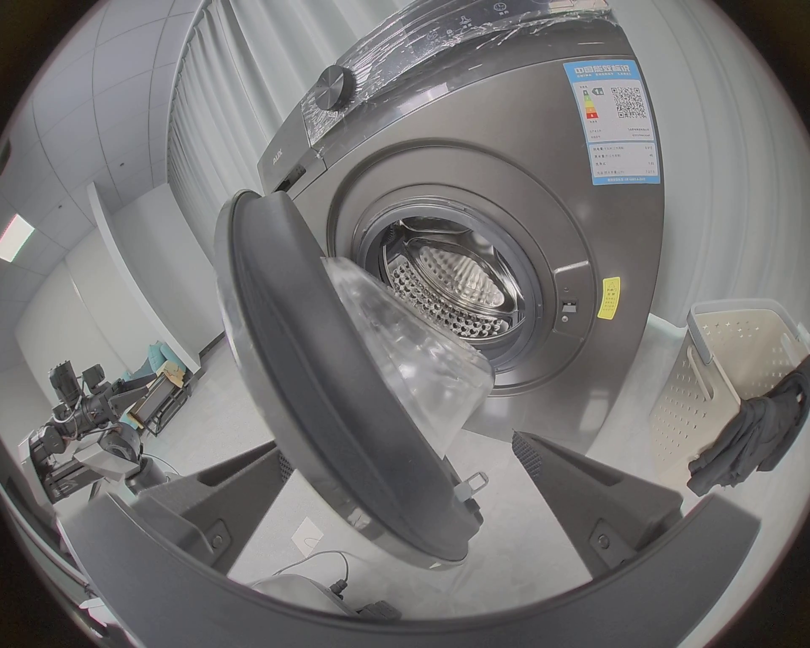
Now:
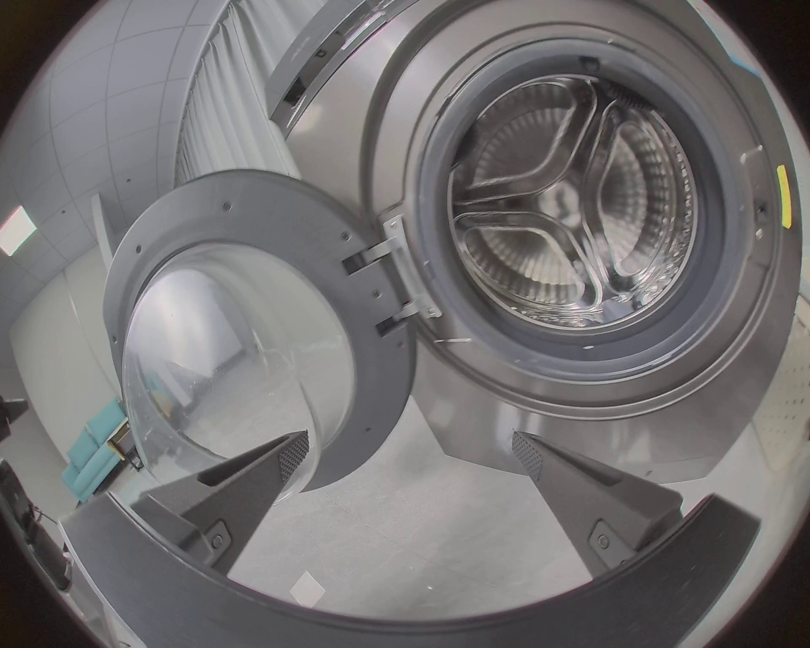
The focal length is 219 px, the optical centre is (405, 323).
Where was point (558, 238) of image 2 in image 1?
[481, 263]
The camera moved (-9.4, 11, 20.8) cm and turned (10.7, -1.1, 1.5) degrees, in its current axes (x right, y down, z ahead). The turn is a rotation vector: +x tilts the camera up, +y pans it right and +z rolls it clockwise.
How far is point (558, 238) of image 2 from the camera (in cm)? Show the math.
Same point in image 1: (481, 263)
Lens distortion: too large to triangulate
Estimated depth ≈ 36.4 cm
